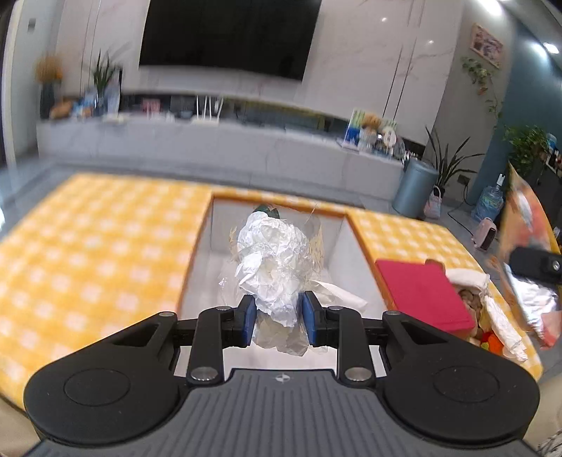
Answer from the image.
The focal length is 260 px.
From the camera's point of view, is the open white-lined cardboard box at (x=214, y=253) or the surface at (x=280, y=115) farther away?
the surface at (x=280, y=115)
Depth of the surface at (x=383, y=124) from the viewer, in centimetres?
178.1 cm
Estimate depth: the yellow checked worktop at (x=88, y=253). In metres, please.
0.356 m
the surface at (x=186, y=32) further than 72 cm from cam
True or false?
true
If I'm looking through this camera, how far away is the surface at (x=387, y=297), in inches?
10.3 in
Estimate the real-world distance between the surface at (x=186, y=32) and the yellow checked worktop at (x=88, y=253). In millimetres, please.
1715 mm
